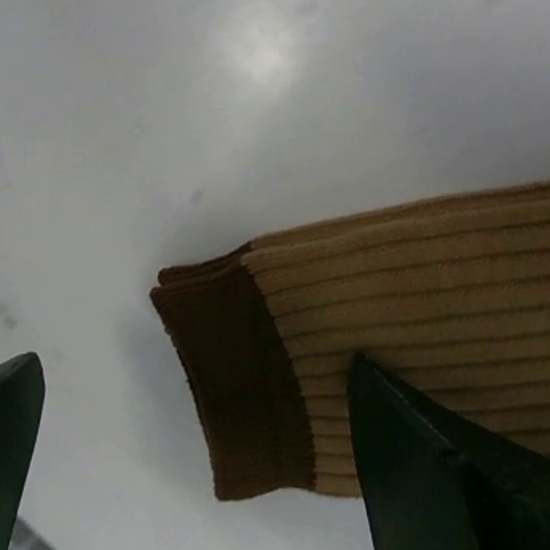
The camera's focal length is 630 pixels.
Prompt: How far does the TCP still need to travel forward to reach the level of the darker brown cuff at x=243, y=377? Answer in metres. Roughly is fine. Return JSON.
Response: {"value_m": 0.01}

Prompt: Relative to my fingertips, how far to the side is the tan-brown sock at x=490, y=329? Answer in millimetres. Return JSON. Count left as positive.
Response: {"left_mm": -65}

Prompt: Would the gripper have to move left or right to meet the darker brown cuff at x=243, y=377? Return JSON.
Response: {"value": "right"}

